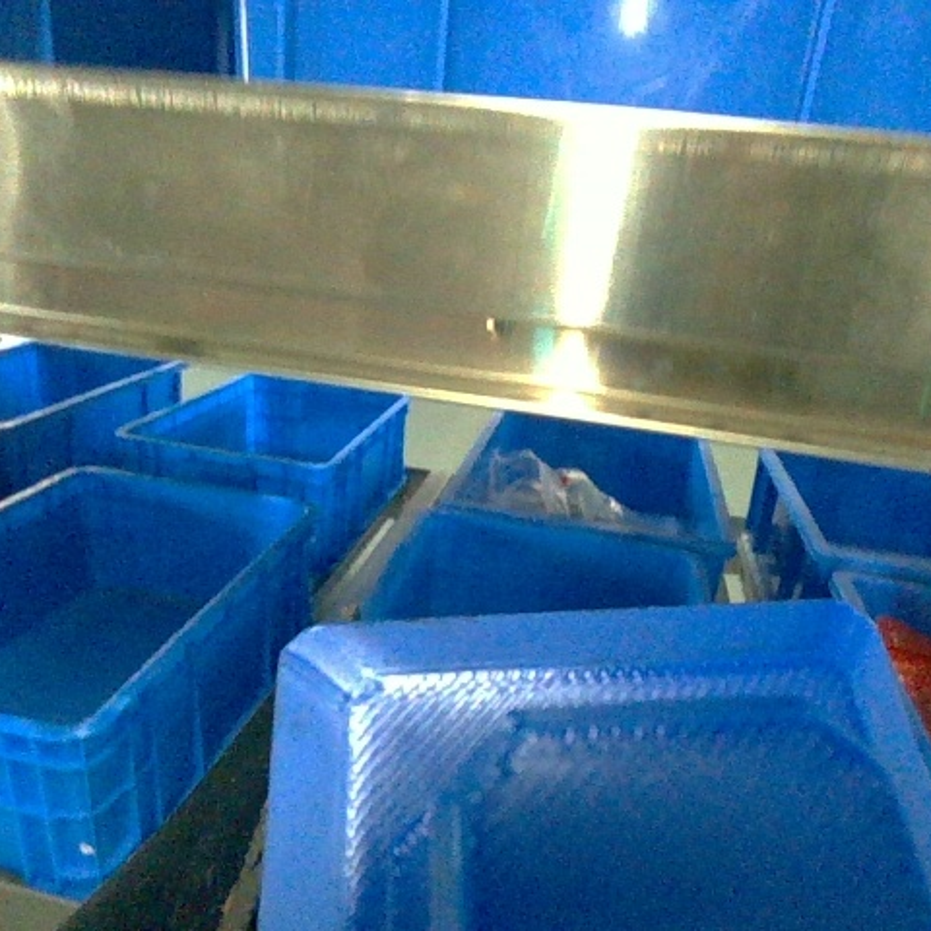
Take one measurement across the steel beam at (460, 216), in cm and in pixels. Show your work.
True size ~ 9.9 cm
Edge pixels: (441, 398), (474, 99)
Apparent size = sqrt((474 - 441)**2 + (398 - 99)**2) = 301 px
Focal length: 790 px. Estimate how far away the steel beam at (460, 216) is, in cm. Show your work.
Distance from the camera = focal length * true size / apparent size = 790 * 9.9 / 301 = 26.0 cm
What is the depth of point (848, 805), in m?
0.060
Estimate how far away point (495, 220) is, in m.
0.256
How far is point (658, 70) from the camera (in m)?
0.283
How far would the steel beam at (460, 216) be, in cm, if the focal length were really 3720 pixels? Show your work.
Distance from the camera = focal length * true size / apparent size = 3720 * 9.9 / 301 = 122.4 cm
